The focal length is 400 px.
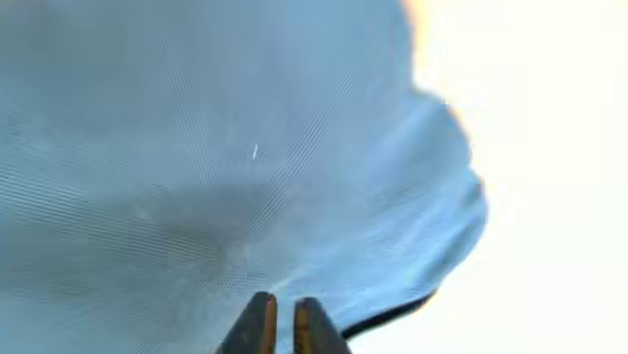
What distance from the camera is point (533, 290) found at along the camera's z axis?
331mm

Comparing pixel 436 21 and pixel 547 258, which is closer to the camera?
pixel 436 21

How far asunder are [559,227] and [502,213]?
0.053 meters

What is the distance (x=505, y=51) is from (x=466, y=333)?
0.218 metres

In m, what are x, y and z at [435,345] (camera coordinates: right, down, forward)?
(0.092, 0.129, 0.317)

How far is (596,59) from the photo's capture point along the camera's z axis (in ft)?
1.078

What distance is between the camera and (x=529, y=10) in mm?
314

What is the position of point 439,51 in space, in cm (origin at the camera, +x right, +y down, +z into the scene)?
(9.2, -9.2, 29.9)

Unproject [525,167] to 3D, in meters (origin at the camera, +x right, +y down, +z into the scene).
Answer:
(0.163, -0.008, 0.322)

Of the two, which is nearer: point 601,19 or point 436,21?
point 436,21

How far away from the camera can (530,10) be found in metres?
0.314

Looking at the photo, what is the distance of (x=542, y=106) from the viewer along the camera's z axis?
0.322m

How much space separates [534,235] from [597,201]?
0.204 ft

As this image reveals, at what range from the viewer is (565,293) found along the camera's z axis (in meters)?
0.338

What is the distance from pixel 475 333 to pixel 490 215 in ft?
0.306

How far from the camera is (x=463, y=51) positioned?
0.998 ft

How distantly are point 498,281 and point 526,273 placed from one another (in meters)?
0.025

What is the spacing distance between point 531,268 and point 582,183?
8.0cm

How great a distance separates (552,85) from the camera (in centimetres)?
32.2

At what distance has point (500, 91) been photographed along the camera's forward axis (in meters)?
0.313
